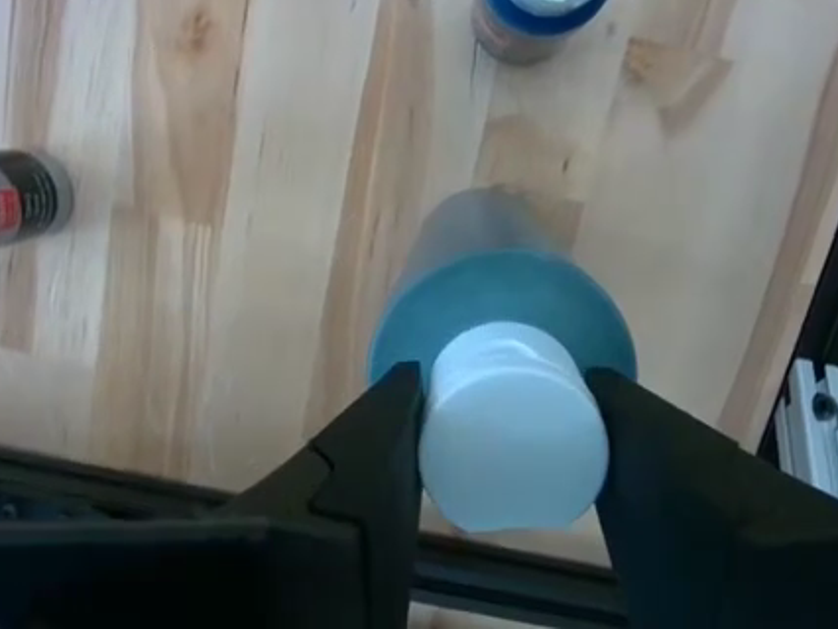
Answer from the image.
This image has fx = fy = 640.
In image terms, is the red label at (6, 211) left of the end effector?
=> yes
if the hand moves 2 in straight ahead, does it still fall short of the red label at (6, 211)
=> yes
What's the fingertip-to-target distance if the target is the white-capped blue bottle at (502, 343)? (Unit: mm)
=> The separation between the fingertips and the white-capped blue bottle at (502, 343) measures 16 mm.
